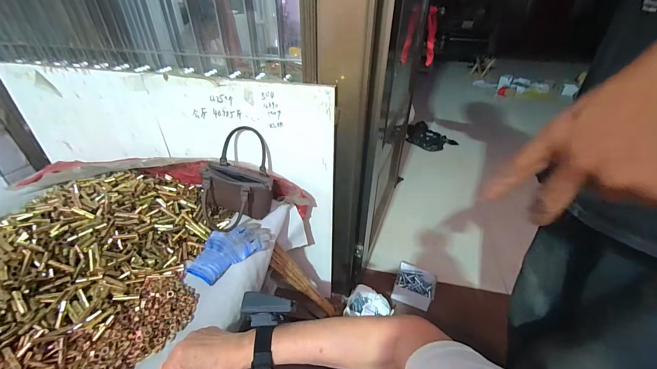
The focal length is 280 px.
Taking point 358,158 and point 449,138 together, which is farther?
point 449,138

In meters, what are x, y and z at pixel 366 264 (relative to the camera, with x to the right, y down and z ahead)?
(0.165, 0.345, 1.204)

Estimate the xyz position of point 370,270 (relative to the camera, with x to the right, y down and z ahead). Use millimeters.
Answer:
(177, 364, 1176)

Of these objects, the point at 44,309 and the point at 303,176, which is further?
the point at 303,176

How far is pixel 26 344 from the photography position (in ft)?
1.48

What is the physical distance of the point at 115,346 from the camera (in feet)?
1.55

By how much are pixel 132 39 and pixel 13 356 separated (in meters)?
0.70

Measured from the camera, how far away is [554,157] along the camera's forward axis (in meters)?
0.20

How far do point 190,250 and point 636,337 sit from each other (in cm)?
79.7

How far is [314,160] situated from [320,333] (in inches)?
18.36

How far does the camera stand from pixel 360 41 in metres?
0.57

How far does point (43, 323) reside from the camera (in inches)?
18.68

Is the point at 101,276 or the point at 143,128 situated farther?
the point at 143,128

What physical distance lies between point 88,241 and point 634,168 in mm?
784

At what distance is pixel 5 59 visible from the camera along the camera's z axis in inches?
33.20

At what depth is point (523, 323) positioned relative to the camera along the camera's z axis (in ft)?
2.14

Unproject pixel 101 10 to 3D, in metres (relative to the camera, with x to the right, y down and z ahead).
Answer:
(-0.559, -0.429, 0.687)

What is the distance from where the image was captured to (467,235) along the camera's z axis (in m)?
1.41

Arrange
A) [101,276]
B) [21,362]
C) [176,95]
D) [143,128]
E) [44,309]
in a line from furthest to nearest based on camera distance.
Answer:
[143,128] → [176,95] → [101,276] → [44,309] → [21,362]

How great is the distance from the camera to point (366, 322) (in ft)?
1.13

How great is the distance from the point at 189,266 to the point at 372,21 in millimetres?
640

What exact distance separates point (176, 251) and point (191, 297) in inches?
5.15

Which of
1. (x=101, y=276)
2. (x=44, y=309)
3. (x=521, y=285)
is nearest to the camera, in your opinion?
(x=44, y=309)
